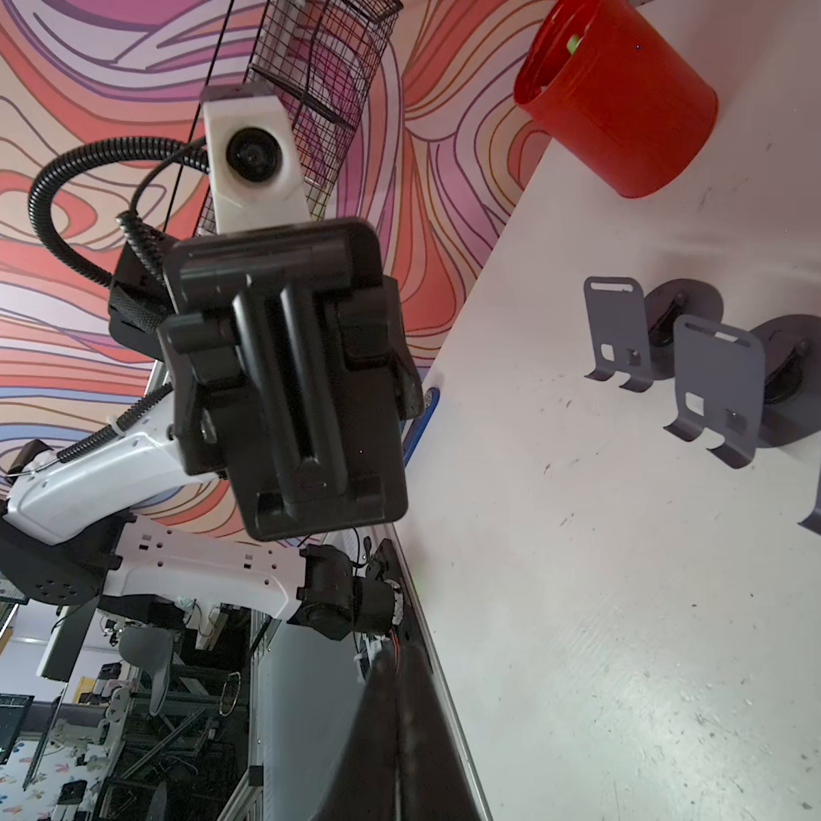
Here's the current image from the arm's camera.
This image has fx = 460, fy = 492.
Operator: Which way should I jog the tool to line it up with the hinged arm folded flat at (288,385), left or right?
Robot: Left
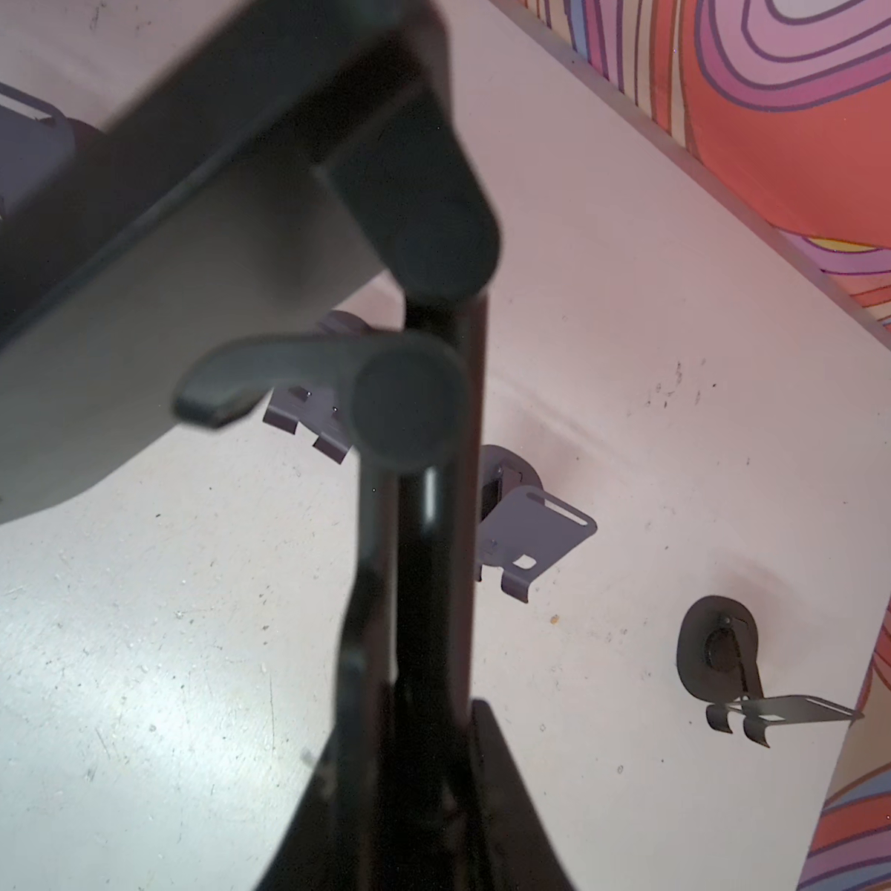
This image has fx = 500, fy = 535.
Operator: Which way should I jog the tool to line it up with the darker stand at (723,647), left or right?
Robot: Right
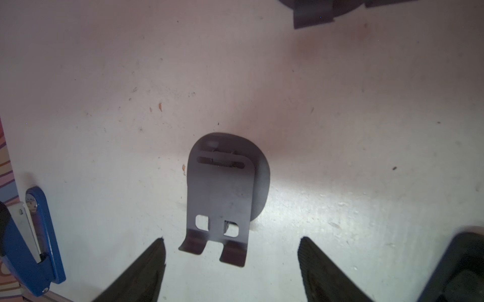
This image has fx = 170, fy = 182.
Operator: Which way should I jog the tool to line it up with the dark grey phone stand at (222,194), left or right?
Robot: Left
